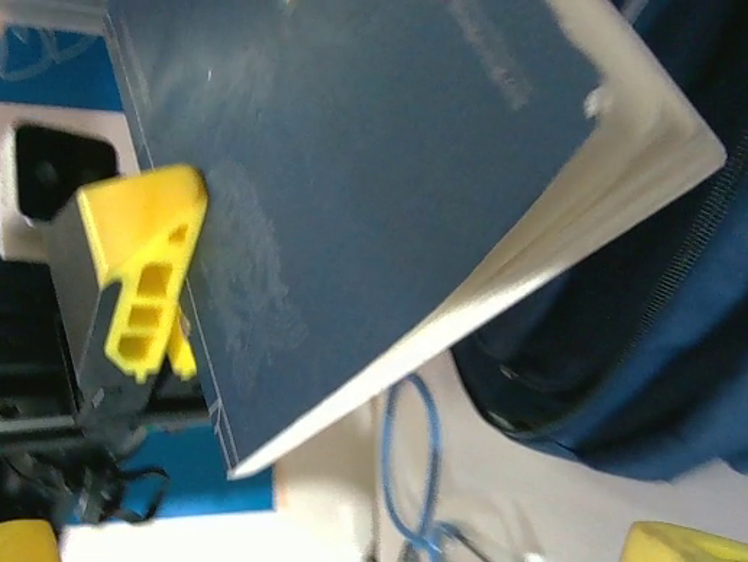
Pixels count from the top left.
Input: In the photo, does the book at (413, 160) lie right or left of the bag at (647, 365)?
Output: Left.
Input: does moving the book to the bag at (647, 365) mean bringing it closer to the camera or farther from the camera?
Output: Farther.
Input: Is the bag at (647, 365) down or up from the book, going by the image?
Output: Down.
